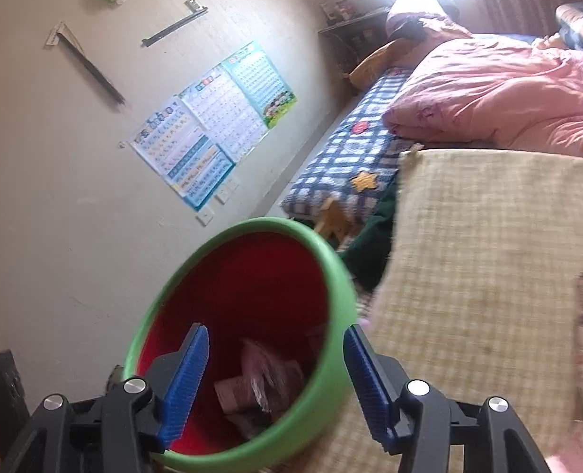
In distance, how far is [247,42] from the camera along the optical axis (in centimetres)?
161.6

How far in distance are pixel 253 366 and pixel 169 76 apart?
1.57m

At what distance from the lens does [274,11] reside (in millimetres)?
1730

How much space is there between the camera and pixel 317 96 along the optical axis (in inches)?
83.98

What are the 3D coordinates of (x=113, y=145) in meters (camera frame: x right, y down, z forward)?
(-0.833, -0.451, 1.156)

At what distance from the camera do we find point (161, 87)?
4.205 feet

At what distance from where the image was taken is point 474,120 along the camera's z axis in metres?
0.63

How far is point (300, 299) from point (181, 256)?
1323mm

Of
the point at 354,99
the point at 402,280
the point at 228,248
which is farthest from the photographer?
the point at 354,99

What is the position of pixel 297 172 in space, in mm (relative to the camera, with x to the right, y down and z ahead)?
(48, -459, 2055)

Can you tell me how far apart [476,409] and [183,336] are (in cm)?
32.4

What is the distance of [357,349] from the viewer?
9.5 centimetres

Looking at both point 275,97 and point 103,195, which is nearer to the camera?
point 103,195

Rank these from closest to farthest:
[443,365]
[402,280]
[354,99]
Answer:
[443,365] → [402,280] → [354,99]

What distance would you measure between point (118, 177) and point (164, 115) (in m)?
0.41

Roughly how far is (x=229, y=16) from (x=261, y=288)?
1934 mm

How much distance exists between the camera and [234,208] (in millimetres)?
1721

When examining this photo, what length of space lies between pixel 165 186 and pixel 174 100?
0.47 meters

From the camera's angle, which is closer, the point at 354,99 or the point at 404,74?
the point at 404,74

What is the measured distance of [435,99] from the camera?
0.73m

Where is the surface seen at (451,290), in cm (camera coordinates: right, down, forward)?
(12.5, 3.9, 20.1)

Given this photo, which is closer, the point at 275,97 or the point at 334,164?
the point at 334,164

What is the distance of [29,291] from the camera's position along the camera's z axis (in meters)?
0.91
